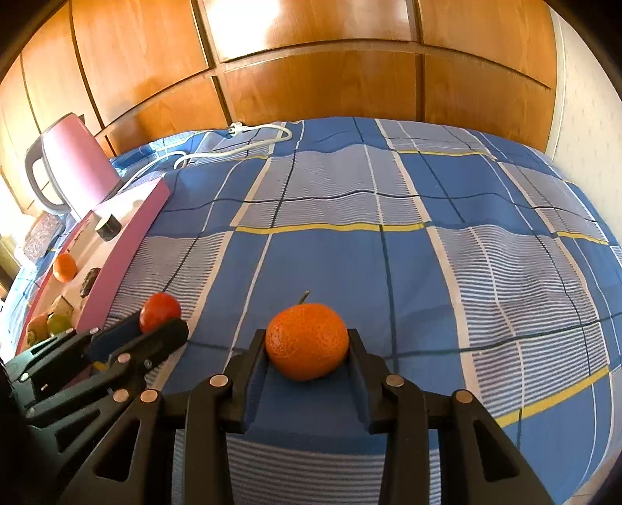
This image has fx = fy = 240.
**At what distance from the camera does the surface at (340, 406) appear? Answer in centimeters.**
About 10.1 centimeters from the camera.

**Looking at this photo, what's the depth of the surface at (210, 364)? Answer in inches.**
The camera is 4.9 inches from the surface at (210, 364).

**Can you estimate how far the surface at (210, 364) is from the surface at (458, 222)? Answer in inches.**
Somewhere around 8.4 inches.

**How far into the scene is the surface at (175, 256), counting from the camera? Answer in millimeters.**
Close to 197 millimeters.

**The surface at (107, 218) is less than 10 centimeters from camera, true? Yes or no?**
No.

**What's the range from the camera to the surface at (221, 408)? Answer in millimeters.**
Maybe 65 millimeters.

